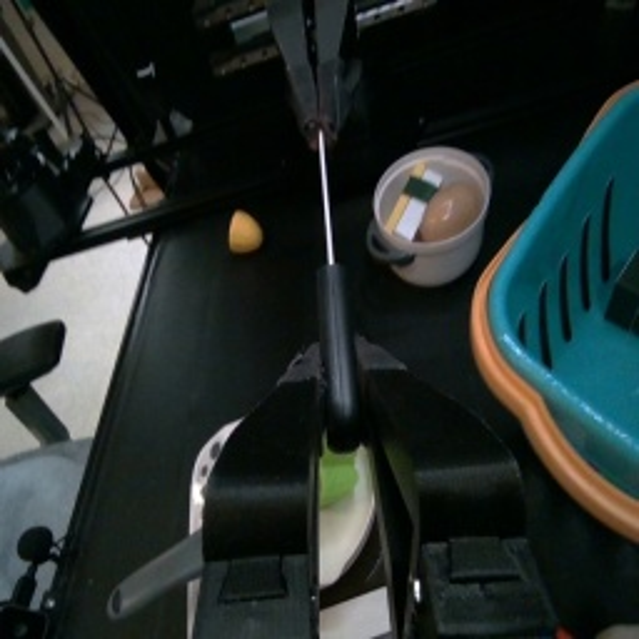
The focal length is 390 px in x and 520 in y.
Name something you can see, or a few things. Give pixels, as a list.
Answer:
- bowl [430,213]

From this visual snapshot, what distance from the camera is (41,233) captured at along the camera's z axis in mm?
539

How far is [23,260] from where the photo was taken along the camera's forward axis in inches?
21.51

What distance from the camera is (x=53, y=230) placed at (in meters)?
0.55

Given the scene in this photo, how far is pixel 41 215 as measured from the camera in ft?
1.75
